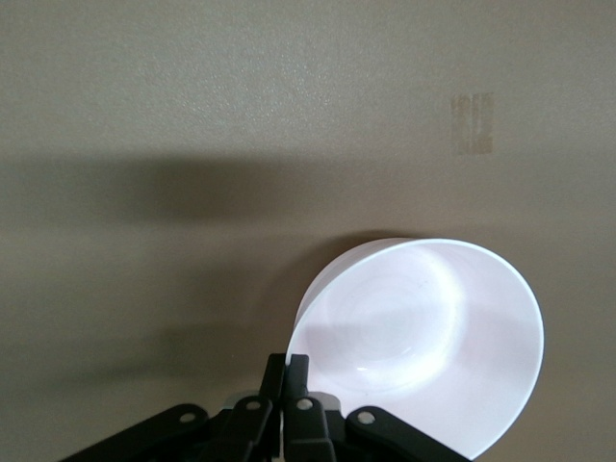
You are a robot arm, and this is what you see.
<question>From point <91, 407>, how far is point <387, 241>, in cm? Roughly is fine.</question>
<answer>About 17 centimeters, straight-line.</answer>
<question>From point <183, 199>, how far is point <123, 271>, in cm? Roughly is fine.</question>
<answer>About 4 centimeters, straight-line.</answer>
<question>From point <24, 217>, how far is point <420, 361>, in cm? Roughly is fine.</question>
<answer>About 20 centimeters, straight-line.</answer>
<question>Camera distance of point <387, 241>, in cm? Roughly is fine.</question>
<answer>18 centimeters or so.</answer>
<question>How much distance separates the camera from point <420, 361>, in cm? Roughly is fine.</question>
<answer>21 centimeters, roughly.</answer>
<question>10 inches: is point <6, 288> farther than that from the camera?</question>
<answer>No</answer>
